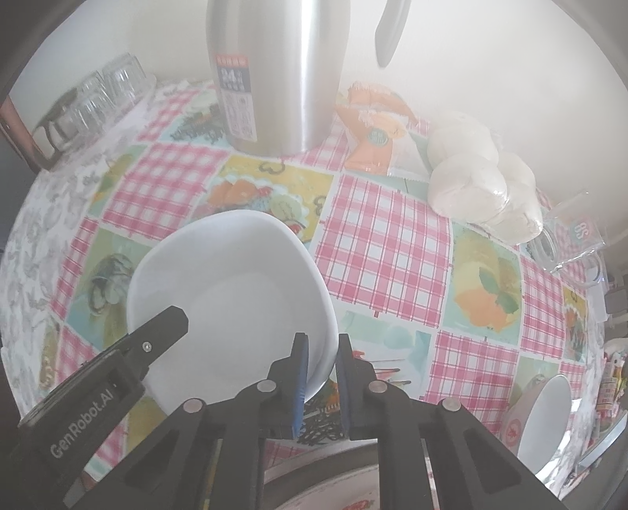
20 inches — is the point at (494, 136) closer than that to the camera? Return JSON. {"value": true}
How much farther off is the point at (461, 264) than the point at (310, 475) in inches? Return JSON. {"value_in": 4.3}
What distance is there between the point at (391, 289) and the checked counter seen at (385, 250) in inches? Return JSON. {"value_in": 1.3}
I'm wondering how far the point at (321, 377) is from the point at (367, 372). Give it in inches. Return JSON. {"value_in": 1.0}
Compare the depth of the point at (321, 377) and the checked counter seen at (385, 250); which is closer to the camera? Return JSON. {"value": "point at (321, 377)"}
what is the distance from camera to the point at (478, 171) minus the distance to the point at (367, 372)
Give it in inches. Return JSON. {"value_in": 2.8}
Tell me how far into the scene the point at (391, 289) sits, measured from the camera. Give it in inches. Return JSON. {"value_in": 7.7}
